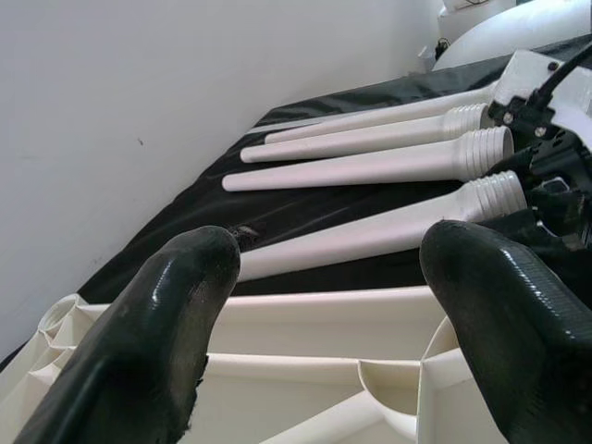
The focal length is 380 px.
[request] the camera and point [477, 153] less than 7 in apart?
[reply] No.
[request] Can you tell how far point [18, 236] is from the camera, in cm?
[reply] 49 cm.
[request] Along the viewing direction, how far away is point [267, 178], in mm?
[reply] 494 mm.
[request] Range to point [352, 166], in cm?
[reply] 41 cm.
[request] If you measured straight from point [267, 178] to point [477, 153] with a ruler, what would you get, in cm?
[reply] 26 cm.
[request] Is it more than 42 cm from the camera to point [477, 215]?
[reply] No.
